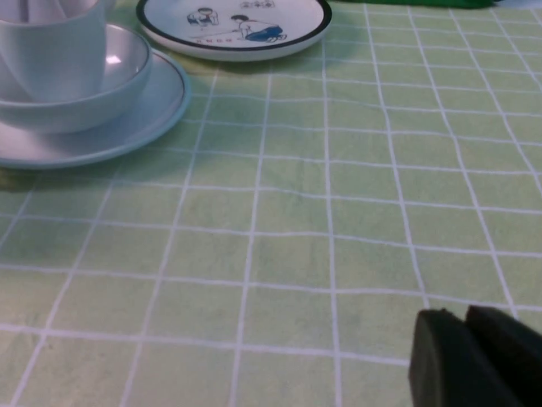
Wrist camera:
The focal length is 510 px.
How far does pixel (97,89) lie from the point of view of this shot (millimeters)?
369 mm.
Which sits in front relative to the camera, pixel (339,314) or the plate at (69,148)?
Pixel (339,314).
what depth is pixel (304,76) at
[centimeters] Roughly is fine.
46 cm.
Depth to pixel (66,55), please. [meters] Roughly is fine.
0.33 m.
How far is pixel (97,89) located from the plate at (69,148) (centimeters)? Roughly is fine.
5 cm.
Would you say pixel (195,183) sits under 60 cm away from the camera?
Yes.
